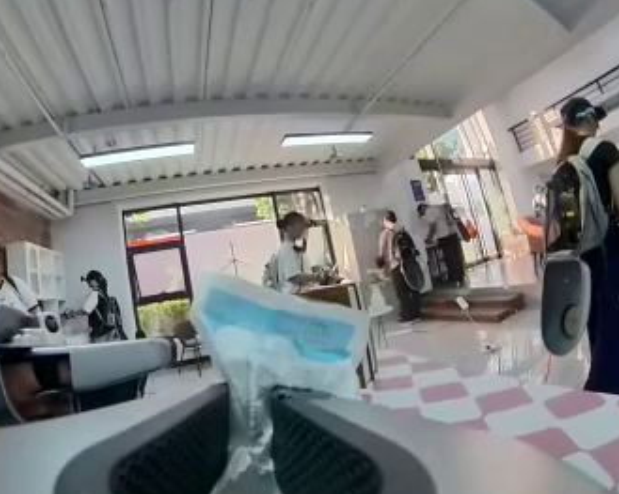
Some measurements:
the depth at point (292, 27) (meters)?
1.936 m.
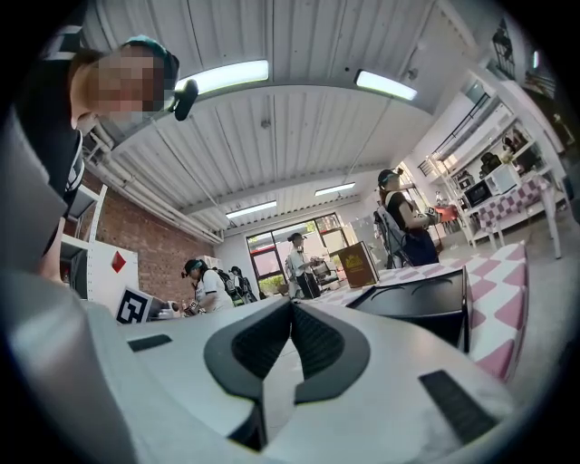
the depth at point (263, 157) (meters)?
2.254 m.
